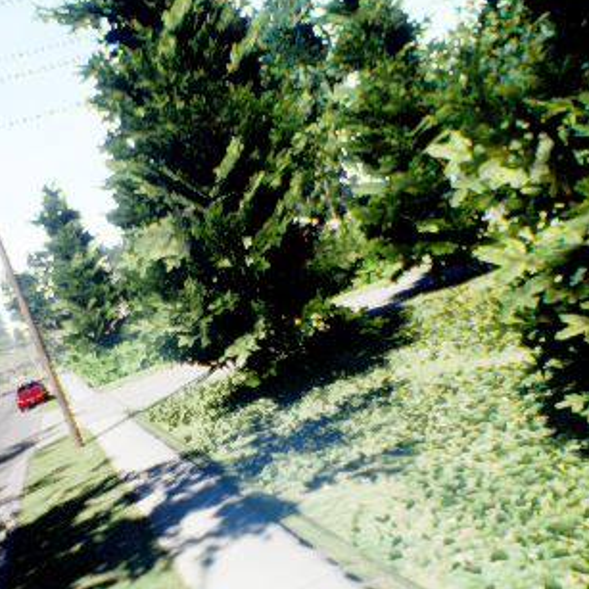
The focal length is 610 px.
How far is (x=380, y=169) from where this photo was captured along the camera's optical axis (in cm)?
2311

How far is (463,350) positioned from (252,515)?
6.72 m

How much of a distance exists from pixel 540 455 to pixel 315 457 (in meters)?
3.13

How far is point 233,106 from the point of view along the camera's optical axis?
39.6 ft

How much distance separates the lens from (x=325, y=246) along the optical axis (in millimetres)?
12661

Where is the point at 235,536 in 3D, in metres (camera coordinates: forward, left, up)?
(6.17, 0.62, -2.57)

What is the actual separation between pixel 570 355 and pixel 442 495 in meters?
4.55

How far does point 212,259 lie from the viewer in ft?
38.2

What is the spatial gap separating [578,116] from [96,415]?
62.8 ft

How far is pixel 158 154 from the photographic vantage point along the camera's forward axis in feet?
41.1

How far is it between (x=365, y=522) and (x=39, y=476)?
31.4 ft

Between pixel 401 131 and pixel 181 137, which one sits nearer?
pixel 181 137

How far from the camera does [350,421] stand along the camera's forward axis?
977cm

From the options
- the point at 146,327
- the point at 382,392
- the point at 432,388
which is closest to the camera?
the point at 432,388

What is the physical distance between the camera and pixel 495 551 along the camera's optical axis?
457 cm

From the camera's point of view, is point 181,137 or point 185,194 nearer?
point 181,137

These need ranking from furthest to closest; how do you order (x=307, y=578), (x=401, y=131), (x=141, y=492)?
1. (x=401, y=131)
2. (x=141, y=492)
3. (x=307, y=578)

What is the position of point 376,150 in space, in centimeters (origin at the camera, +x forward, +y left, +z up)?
(2333, -265, 473)

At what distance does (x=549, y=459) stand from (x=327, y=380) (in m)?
7.39

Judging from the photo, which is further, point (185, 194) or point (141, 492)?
point (185, 194)

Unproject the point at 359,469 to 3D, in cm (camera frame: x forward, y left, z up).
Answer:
(743, -78, -215)

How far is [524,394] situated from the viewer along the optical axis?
8403 millimetres

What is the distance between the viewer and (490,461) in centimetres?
646
